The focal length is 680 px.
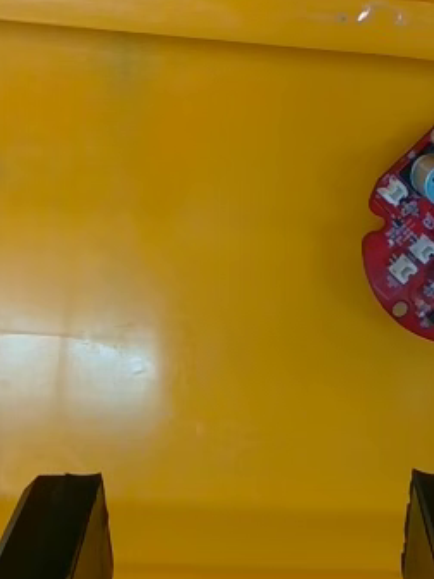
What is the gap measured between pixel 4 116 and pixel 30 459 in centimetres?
16.0

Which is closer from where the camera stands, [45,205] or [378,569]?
[45,205]

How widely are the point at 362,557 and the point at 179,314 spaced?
0.548ft

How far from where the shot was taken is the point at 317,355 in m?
0.295

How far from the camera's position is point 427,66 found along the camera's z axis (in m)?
0.229

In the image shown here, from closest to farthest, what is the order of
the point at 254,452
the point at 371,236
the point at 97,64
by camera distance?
the point at 97,64
the point at 371,236
the point at 254,452

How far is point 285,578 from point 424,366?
0.450 ft

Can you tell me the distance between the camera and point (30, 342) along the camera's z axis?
0.960 feet

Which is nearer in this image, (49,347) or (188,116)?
(188,116)

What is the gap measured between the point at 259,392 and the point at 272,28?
179mm

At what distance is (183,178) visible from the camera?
253mm

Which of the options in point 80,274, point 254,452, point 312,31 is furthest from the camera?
point 254,452

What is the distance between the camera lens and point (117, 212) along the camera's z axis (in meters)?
0.261

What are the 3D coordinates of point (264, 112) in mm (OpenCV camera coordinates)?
(17, -64, 239)

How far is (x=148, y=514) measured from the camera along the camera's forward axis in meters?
0.342

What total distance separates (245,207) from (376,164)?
0.053m

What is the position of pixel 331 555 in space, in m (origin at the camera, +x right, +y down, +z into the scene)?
(0.057, 0.130, 0.357)

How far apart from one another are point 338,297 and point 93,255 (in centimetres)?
10.0

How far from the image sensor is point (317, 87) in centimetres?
23.4

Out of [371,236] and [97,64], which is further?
[371,236]

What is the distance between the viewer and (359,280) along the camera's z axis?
27.6cm

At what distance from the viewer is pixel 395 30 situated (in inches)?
6.40

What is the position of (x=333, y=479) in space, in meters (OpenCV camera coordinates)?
(0.055, 0.088, 0.331)
